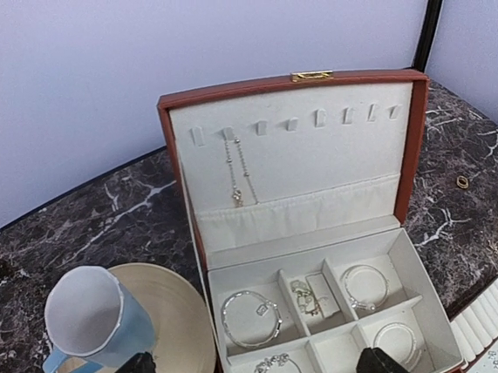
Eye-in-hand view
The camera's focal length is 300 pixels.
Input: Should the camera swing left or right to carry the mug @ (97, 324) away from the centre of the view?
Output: Right.
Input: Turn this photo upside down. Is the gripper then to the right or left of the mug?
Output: Left.
